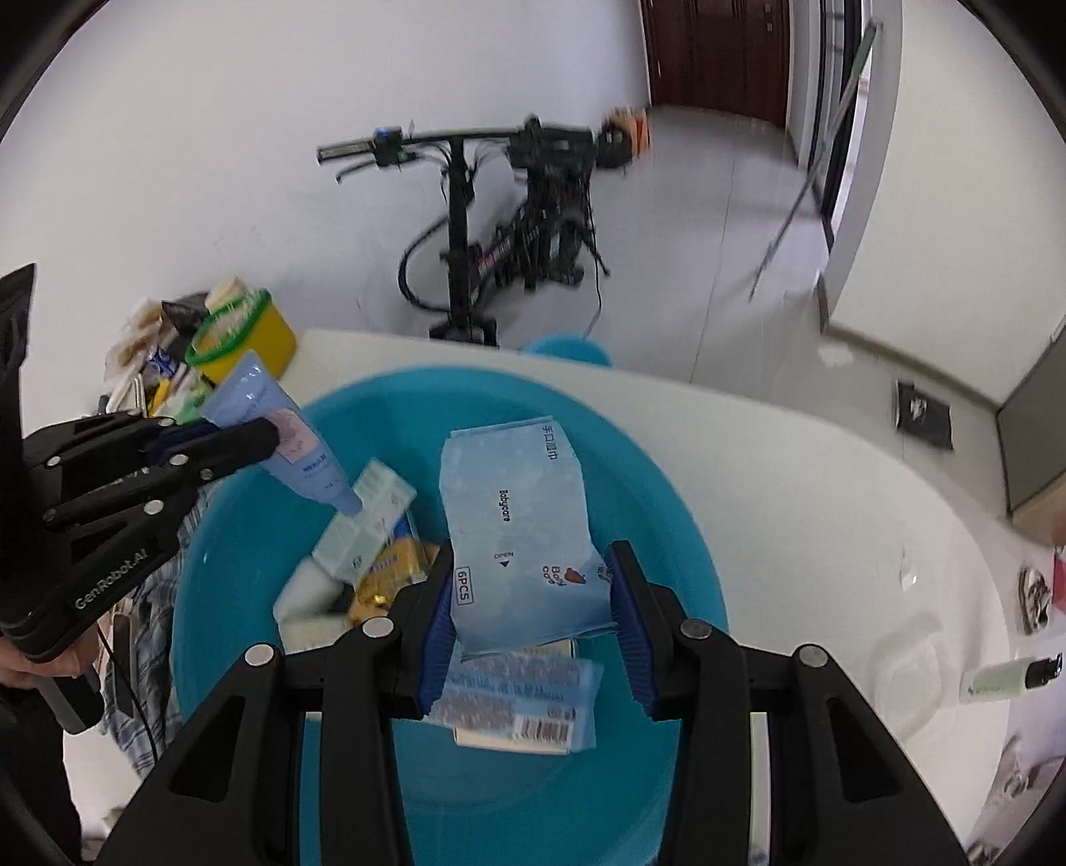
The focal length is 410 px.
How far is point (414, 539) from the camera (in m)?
0.266
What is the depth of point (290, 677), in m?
0.063
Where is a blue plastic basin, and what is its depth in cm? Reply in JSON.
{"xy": [586, 795], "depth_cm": 14.8}
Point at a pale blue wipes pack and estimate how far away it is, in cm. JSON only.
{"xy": [531, 581], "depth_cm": 9.9}
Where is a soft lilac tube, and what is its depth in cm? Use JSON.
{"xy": [305, 464], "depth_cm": 17.5}
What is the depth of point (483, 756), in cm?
21.3
